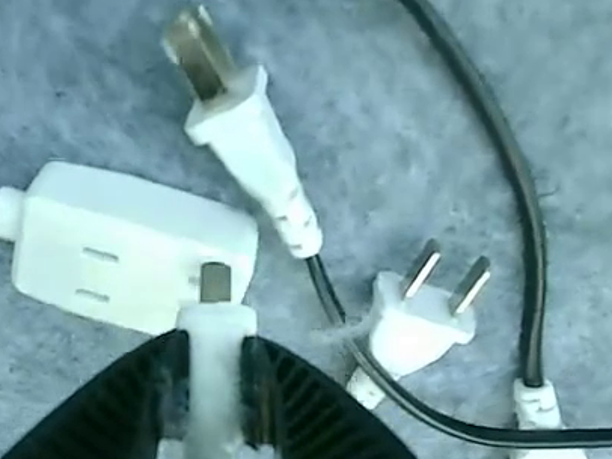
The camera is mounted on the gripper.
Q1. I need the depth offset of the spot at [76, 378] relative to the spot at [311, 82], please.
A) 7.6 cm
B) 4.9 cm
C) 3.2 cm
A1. B)

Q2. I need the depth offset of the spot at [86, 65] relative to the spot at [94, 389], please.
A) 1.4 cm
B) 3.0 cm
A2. B)

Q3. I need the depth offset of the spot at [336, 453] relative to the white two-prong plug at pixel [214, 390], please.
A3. -2.7 cm.

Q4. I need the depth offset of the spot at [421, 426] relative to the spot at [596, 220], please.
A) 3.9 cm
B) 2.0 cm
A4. A)

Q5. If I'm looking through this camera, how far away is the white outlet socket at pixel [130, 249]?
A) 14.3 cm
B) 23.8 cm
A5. A)

